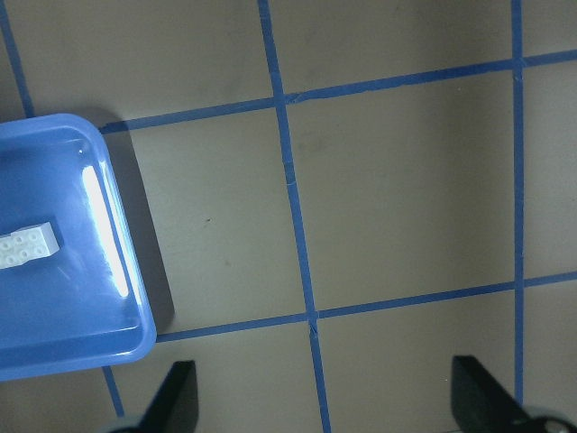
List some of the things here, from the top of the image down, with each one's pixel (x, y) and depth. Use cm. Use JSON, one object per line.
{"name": "white rectangular block", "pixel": [24, 244], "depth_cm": 42.7}
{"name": "blue plastic tray", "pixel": [85, 305], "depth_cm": 46.9}

